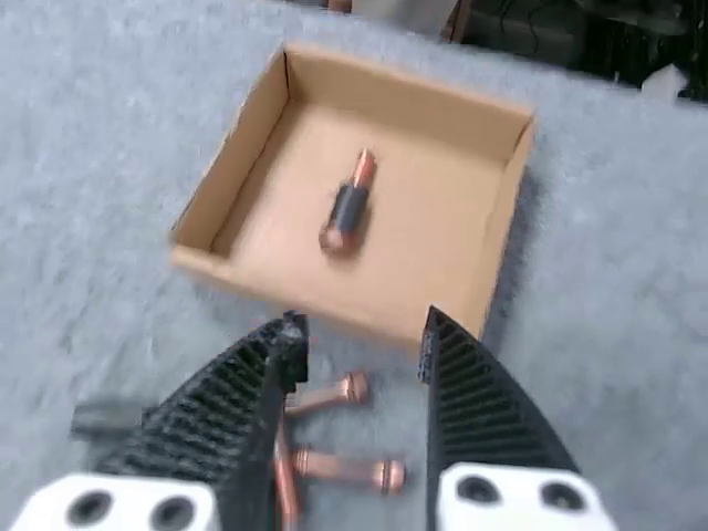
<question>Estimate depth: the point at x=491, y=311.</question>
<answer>0.265 m or so.</answer>
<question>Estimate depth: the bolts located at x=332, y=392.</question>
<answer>0.246 m or so.</answer>
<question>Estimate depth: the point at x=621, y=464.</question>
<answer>0.237 m or so.</answer>
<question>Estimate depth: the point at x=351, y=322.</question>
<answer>0.242 m or so.</answer>
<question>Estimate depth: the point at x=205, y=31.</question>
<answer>0.347 m or so.</answer>
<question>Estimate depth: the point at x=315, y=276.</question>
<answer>0.272 m or so.</answer>
